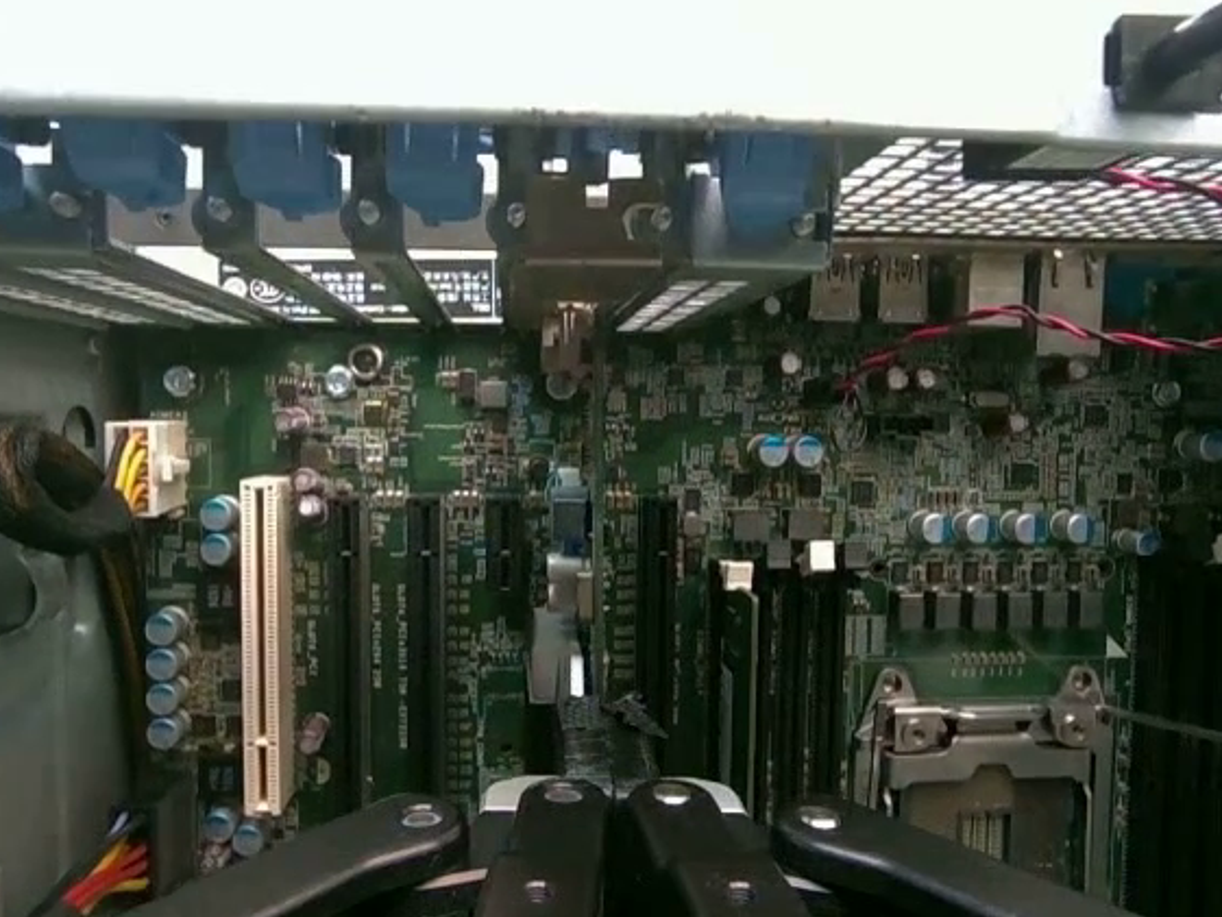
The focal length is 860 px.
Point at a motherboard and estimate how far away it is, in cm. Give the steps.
Pixel: (822, 549)
Endpoints: (149, 552), (1135, 581)
Size in pixels = sqrt((1135 - 149)**2 + (581 - 552)**2) = 986 px
Actual size ~ 27.3 cm
Depth = focal length * actual size / size in pixels = 860 * 27.3 / 986 = 23.8 cm
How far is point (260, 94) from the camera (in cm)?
7.7
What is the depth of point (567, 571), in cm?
16.6
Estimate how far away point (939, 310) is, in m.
0.22
